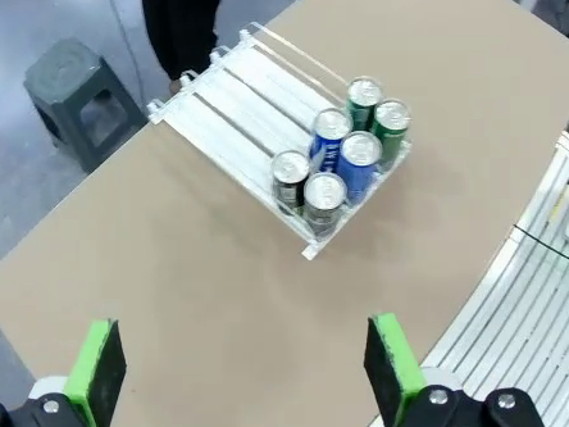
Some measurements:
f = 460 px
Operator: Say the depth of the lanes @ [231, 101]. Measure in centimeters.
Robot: Approximately 78.7 centimeters.
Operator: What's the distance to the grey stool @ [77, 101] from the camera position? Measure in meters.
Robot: Approximately 1.440 meters.
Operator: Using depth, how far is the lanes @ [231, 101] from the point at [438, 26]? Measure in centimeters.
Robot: Approximately 45.9 centimeters.
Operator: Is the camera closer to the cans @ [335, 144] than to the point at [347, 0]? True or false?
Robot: True.
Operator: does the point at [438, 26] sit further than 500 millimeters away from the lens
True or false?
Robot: True.
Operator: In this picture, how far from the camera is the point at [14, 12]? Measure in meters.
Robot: Approximately 2.135 meters.
